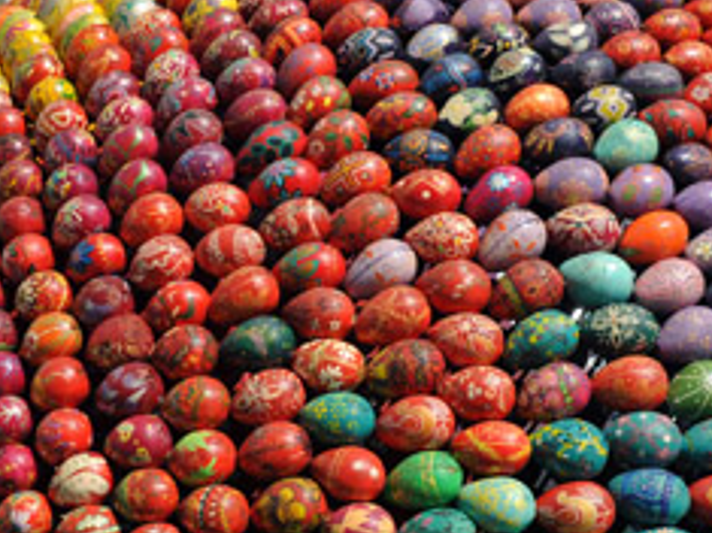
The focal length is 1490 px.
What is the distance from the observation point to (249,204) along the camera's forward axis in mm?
1570

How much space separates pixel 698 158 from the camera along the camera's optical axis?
1.56m

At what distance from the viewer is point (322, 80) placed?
1626 mm

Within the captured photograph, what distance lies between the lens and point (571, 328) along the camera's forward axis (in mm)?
1456

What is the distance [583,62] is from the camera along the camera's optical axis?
5.31 ft

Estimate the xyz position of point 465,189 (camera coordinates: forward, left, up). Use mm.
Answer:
(1557, -113, 80)

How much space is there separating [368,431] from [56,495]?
0.32 meters

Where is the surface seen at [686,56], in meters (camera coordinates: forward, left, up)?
(1.64, -0.36, 0.23)

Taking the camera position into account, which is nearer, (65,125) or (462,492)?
(462,492)

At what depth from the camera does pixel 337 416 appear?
143 cm

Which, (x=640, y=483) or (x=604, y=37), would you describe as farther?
(x=604, y=37)

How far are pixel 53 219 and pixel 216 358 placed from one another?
0.27m

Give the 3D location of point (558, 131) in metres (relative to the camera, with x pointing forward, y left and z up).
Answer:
(1.55, -0.21, 0.14)

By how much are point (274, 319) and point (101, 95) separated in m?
0.38

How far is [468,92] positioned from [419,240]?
190 mm

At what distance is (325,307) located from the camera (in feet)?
4.83

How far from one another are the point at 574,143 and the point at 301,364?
0.37m

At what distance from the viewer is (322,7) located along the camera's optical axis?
1.72 meters

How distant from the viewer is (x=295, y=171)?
1551 mm

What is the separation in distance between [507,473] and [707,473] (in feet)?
0.64
